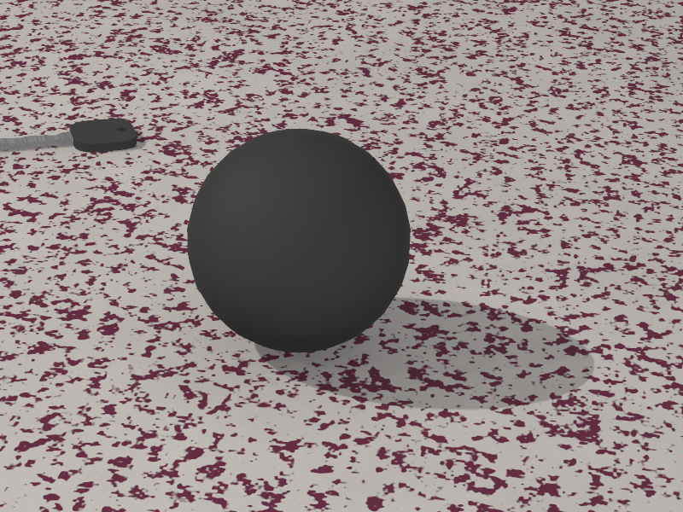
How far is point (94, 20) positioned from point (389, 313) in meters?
0.306

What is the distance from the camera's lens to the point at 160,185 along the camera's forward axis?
0.657 m

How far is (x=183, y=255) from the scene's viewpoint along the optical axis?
0.606 metres

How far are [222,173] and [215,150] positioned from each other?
16.4 cm

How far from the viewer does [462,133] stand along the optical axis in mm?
710

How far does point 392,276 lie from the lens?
0.526 metres

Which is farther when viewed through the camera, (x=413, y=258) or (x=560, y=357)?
(x=413, y=258)

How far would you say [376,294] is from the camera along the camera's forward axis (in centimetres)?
52.3

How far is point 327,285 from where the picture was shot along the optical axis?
51.2cm

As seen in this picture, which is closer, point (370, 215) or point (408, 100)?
point (370, 215)

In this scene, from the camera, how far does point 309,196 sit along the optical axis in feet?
1.673

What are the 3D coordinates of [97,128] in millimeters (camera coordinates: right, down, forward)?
(-94, -49, 695)

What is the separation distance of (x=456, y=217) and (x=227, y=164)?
0.135m

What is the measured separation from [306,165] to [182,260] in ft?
0.330

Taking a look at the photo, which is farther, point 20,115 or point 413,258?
point 20,115

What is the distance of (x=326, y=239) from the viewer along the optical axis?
50.9 centimetres

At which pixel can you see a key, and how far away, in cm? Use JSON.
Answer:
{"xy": [83, 136], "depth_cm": 68.7}

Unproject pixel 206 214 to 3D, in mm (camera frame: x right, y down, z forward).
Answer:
(-39, -12, 522)
